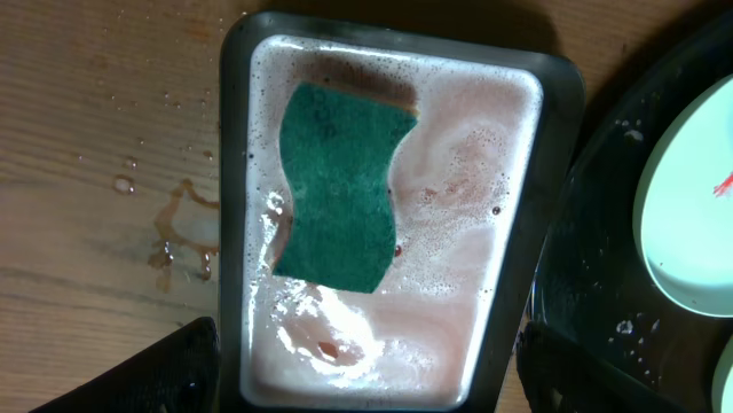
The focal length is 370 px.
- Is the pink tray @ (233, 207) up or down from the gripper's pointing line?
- down
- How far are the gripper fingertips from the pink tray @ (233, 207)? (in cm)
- 16.4cm
